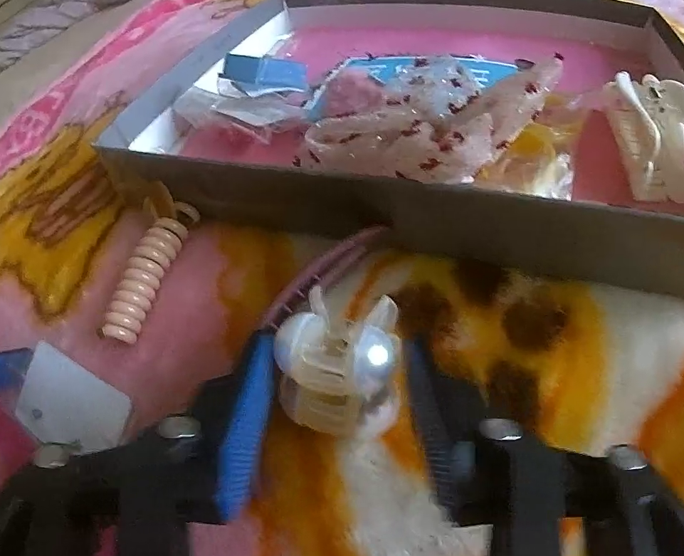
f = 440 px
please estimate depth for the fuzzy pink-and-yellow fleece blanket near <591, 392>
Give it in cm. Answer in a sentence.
The photo places the fuzzy pink-and-yellow fleece blanket near <591, 392> at a depth of 12 centimeters.
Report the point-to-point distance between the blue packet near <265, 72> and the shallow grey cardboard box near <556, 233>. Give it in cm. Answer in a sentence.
The shallow grey cardboard box near <556, 233> lies at a distance from the blue packet near <265, 72> of about 17 centimeters.
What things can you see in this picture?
I can see a gripper, a small pale claw clip, a beige coiled item, a mauve curved strip, a patterned blanket, and a shallow grey box holding spotted fabric, small packets and a cream-coloured clip.
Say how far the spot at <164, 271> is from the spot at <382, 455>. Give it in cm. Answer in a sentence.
The Euclidean distance from the spot at <164, 271> to the spot at <382, 455> measures 12 centimeters.
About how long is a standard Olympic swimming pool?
An Olympic swimming pool is 50 metres long.
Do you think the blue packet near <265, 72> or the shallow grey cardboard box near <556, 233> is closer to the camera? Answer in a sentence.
Between the blue packet near <265, 72> and the shallow grey cardboard box near <556, 233>, the lens is nearest to the shallow grey cardboard box.
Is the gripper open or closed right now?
The gripper is open, with its two jaws spread apart.
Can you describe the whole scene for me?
A gripper with dark jaws reaches over a fuzzy, colourful blanket, with a small pale claw hair clip between or just beyond its jaws. Behind it is a shallow grey box with a pink inside, holding plastic-wrapped bits, a piece of sheer fabric with dark red spots and a cream-coloured clip. A beige coiled item lies on the blanket to the left.
